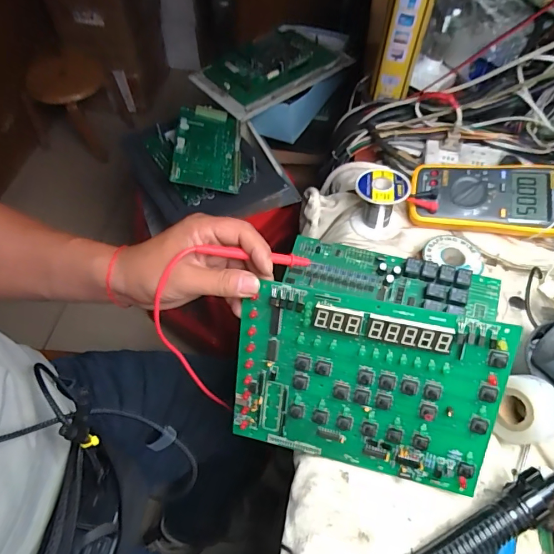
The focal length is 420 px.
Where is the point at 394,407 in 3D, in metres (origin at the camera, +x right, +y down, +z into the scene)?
(0.100, 0.111, 0.361)

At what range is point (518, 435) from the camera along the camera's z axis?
0.38m

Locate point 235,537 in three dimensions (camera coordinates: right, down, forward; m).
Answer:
(-0.088, 0.556, 0.903)

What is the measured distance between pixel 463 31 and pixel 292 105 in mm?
323

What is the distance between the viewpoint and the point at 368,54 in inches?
33.92

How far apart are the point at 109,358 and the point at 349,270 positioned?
0.35 metres

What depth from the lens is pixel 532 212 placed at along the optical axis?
51.2 centimetres

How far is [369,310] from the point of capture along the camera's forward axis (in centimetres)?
34.0

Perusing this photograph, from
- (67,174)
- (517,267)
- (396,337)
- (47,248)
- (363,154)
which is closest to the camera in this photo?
(396,337)

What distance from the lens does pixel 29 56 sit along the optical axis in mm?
1350

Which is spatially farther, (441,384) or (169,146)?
(169,146)

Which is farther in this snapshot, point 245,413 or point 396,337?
point 245,413

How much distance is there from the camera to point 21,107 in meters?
1.43

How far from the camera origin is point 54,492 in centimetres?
36.2

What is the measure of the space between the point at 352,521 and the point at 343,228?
13.27 inches

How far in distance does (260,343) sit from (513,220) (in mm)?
358

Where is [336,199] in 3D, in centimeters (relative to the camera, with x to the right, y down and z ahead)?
(8.0, -10.6, 57.3)

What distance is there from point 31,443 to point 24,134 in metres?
1.48

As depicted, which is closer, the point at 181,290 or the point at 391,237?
the point at 181,290

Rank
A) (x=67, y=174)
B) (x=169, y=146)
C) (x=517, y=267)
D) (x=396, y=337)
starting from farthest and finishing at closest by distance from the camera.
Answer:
(x=67, y=174) > (x=169, y=146) > (x=517, y=267) > (x=396, y=337)

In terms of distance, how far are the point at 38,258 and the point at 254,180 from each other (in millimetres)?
484

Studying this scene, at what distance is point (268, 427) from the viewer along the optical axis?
1.309 feet

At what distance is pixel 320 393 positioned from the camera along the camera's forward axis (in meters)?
0.37
